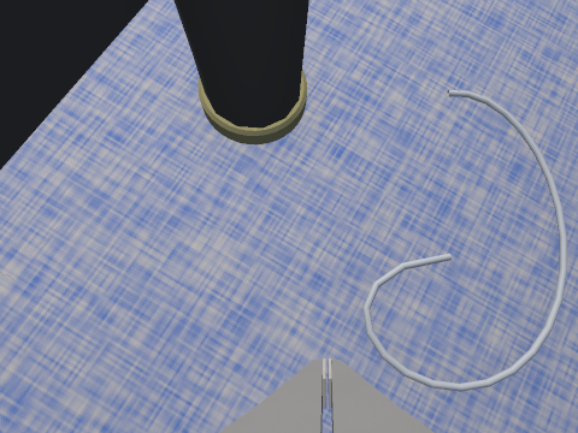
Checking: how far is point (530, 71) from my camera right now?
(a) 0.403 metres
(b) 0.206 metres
a
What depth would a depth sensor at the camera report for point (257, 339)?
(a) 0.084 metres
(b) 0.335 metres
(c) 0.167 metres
b
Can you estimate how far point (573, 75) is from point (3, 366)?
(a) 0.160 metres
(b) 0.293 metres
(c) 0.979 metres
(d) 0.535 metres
d
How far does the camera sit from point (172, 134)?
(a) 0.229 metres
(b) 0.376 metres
b
